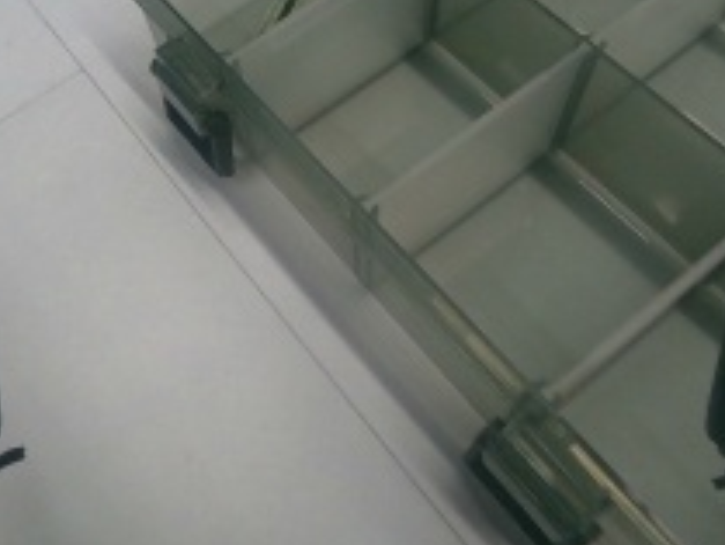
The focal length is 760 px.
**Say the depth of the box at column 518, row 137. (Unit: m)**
0.176 metres

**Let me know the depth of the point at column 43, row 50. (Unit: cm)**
21.9 centimetres

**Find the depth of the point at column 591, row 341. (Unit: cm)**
18.1 centimetres

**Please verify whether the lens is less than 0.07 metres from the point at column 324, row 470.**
no

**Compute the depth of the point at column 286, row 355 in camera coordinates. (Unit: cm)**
18.0 centimetres

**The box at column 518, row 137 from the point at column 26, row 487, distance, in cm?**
13.9 centimetres

